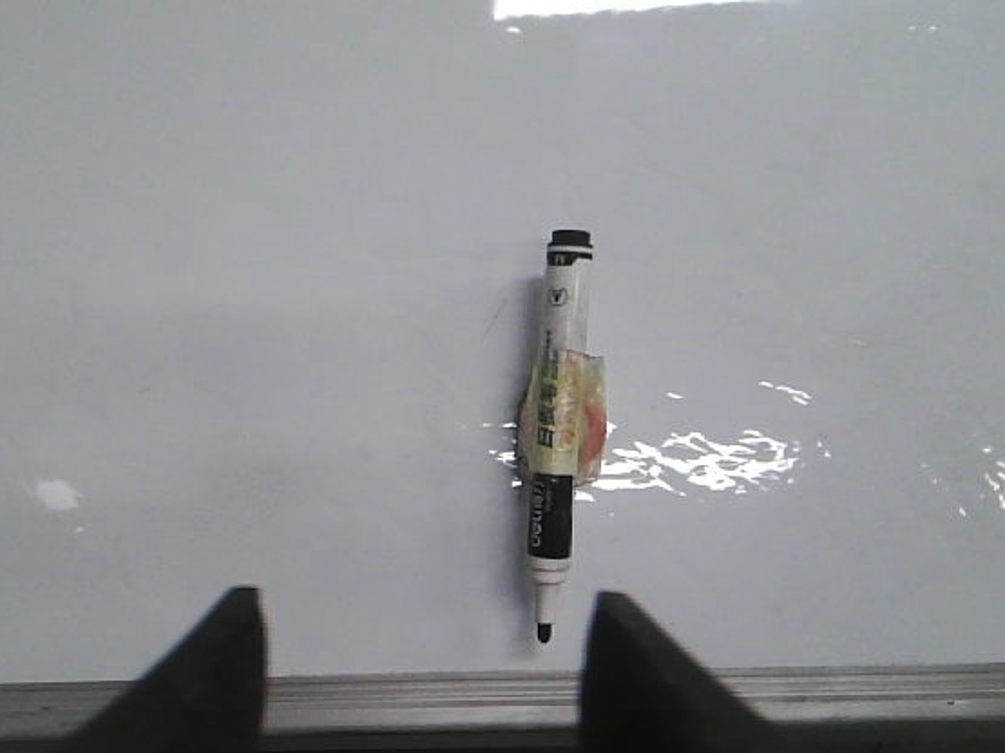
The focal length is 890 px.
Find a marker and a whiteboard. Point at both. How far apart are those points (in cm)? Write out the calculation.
Marker: pixel (553, 462), depth ≈ 28.9 cm
Whiteboard: pixel (194, 272), depth ≈ 31.5 cm
Offset in the image plane ≈ 13.9 cm
Depth offset = 31.5 - 28.9 = 2.6 cm
Straight-line distance = √(offset in the image plane² + depth offset²) = √(13.9² + 2.6²) = 14.1 cm
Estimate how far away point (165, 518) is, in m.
0.316
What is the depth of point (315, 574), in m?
0.316
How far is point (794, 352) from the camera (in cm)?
31.4
